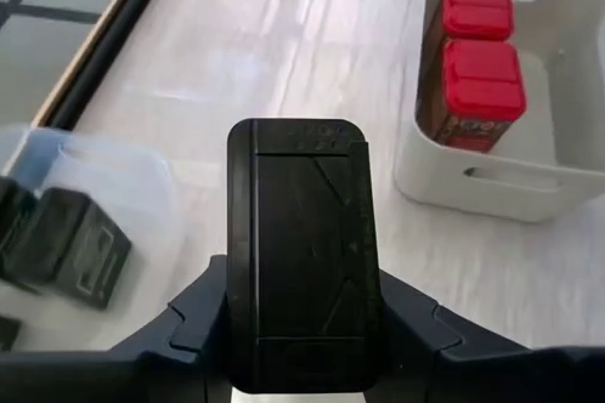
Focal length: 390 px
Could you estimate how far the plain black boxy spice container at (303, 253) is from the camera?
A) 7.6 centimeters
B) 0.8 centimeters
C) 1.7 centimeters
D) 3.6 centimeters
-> A
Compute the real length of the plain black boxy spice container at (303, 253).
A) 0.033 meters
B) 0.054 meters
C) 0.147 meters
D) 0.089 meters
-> B
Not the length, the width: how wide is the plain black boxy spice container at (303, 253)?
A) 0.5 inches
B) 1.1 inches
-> B
